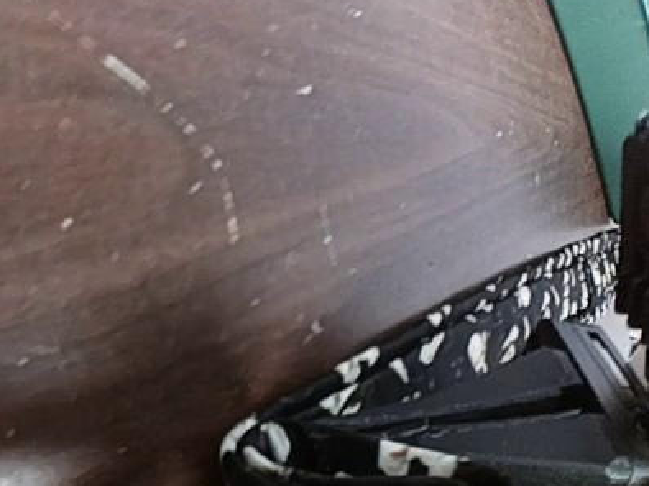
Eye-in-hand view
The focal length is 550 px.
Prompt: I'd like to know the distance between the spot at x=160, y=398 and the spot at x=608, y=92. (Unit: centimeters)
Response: About 47.1 centimeters

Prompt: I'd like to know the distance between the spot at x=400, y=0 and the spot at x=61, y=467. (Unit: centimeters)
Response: About 20.3 centimeters

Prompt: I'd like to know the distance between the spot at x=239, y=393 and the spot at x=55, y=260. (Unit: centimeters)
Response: About 5.8 centimeters

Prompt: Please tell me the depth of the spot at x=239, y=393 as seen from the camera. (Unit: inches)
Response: About 5.2 inches

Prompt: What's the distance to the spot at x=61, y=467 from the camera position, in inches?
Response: About 3.7 inches

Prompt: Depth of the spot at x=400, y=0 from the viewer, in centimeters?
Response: About 21.2 centimeters

